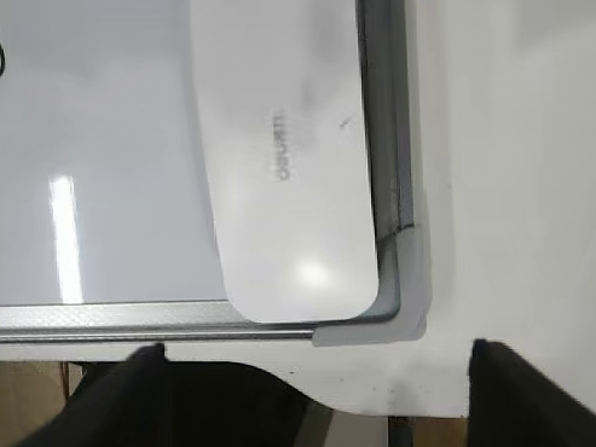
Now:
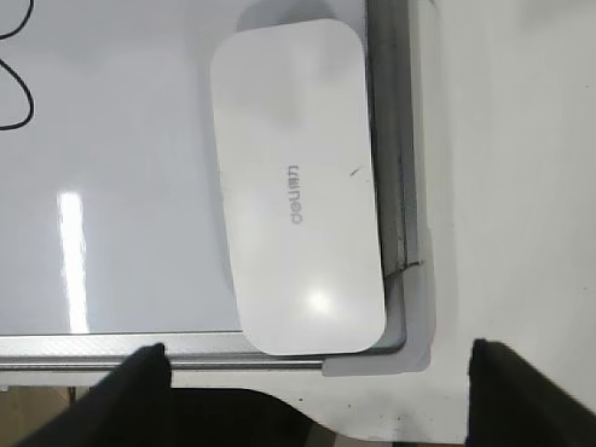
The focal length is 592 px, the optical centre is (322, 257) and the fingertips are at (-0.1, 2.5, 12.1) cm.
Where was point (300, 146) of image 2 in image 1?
[287, 89]
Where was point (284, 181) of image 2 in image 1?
[270, 134]
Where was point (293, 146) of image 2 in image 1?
[280, 89]
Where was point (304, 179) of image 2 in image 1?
[290, 131]
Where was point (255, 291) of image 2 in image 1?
[241, 256]
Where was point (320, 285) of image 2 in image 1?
[310, 251]
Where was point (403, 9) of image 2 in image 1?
out of view
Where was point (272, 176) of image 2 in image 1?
[257, 127]
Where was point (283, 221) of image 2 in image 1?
[269, 179]
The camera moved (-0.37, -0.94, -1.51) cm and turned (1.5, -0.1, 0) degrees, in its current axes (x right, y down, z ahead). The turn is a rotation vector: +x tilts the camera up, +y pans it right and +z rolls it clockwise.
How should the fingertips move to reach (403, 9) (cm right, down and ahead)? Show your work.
Match in image 1: out of view, so can't triangulate
Depth by eye ≈ 25.4 cm
Right of the camera = (x − centre x) × depth / focal length = (403 − 322) × 25.4 / 592 = 3.5 cm
Down from the camera = (y − centre y) × depth / focal length = (9 − 257) × 25.4 / 592 = -10.6 cm
From the fingertips = (right, down, depth) − fingertips = (3.5, -10.6, 25.4) − (-0.1, 2.5, 12.1) = (3.6, -13.1, 13.3) cm
Would the fingertips close on that exact spot? no
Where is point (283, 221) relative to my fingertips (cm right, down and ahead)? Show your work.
Match in image 1: (269, 179)
Lens distortion: small
Corrected for the turn = (269, 179) rotated by (-1.5, 0.1, 0) degrees = (270, 195)
Shift in y = 195 − 221 = -26 px
Pixels from centre = 195 − 257 = -62 px
Depth = (focal length × move down − pixels from centre × move ahead) / shift = (592 × (-0.94) − (-62) × (-1.51)) / (-26) = (-556.48 − 93.62) / (-26) = -650.1 / (-26) = 25.0 cm
Right of the camera = (x − centre x) × depth / focal length = (283 − 322) × 25.0 / 592 = -1.6 cm
Down from the camera = (y − centre y) × depth / focal length = (221 − 257) × 25.0 / 592 = -1.5 cm
From the fingertips = (right, down, depth) − fingertips = (-1.6, -1.5, 25.0) − (-0.1, 2.5, 12.1) = (-1.5, -4.0, 12.9) cm
Would the fingertips close on that exact spot? no
